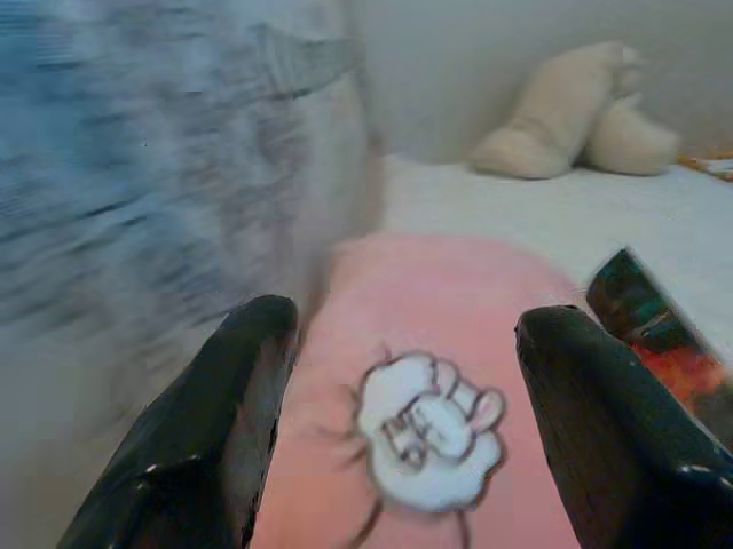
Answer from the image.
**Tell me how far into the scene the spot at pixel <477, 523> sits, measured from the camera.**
18.8 cm

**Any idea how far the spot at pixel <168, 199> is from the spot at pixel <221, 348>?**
13.4 cm

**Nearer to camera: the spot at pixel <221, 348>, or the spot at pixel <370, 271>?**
the spot at pixel <221, 348>

